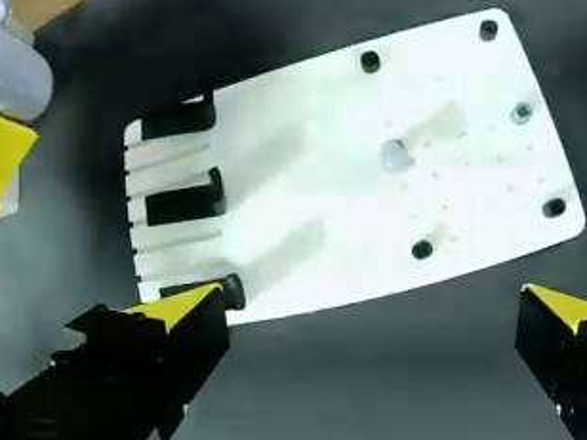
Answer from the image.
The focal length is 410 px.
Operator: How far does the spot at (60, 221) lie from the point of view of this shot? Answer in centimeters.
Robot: About 33.2 centimeters.
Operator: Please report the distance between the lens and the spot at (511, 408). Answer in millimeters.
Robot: About 203 millimeters.
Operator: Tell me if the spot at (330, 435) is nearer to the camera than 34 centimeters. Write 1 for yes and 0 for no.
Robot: 1
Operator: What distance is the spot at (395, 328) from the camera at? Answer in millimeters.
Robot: About 231 millimeters.
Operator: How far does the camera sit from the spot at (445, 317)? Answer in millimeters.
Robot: About 222 millimeters.
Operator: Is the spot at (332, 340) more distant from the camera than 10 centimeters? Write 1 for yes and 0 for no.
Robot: 1
